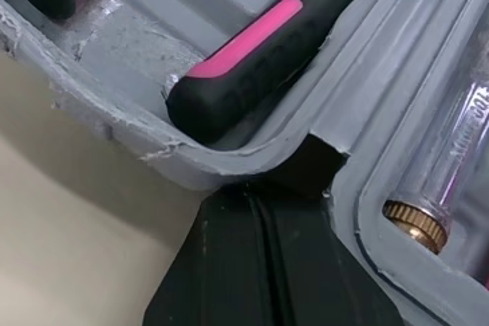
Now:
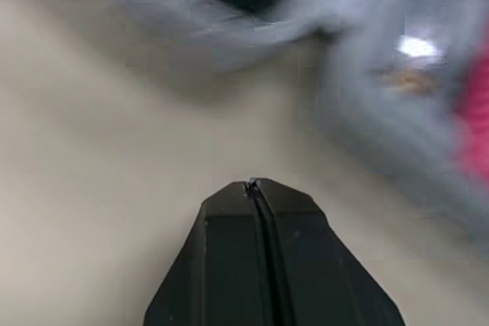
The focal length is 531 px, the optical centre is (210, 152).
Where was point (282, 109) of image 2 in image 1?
hidden
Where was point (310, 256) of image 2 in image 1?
on the gripper
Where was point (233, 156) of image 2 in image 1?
hidden
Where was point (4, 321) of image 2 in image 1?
out of view
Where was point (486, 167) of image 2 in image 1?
out of view
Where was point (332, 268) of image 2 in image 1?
on the gripper
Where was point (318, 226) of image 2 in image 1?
on the gripper
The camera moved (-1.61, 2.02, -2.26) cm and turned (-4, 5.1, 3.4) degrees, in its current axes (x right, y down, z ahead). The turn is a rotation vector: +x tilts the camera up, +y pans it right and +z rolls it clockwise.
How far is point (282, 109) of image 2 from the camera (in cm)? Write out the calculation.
Match in image 1: hidden, so can't triangulate
Depth by eye: about 12.1 cm
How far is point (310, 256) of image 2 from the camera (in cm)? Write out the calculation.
Match in image 1: it moves with the camera, so can't triangulate
Depth by eye: about 6.7 cm
